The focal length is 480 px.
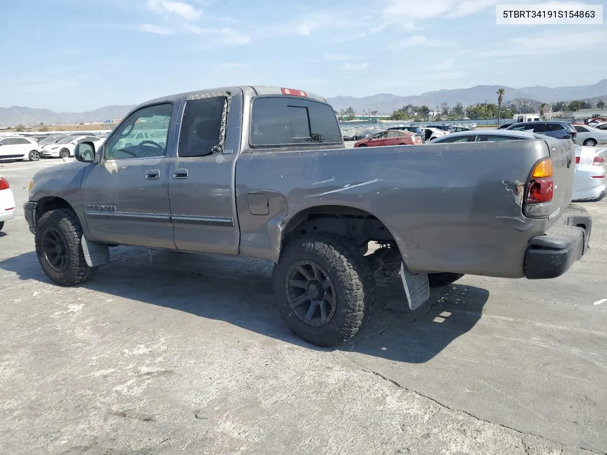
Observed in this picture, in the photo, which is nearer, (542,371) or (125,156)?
(542,371)

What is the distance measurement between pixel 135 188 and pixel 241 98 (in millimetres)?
1384

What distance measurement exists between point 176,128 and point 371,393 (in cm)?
290

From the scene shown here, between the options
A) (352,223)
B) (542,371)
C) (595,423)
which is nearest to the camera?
(595,423)

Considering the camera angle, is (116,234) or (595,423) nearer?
(595,423)

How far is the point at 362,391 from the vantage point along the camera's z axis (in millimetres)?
3121

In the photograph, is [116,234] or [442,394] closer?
[442,394]

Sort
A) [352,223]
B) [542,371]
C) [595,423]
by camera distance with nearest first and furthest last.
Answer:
[595,423] → [542,371] → [352,223]

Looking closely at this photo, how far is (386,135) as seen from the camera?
30625 millimetres

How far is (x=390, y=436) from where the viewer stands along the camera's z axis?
2.65m

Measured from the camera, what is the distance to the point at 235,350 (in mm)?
3758

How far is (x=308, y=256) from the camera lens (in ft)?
12.0

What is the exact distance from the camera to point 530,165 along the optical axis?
2.81 m

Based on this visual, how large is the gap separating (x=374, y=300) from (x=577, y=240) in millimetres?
1447

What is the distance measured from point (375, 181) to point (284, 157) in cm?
80

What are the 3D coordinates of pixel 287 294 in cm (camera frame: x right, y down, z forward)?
(-13, 54, 387)

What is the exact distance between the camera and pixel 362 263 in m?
3.61

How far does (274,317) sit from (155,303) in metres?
1.35

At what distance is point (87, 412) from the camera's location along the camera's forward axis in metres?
3.01

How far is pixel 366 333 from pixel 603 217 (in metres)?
6.53

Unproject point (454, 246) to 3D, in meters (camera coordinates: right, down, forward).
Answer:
(0.99, 0.13, 3.13)

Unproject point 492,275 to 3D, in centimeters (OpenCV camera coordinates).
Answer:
(121, 31, 308)

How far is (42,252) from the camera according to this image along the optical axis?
5.52 metres
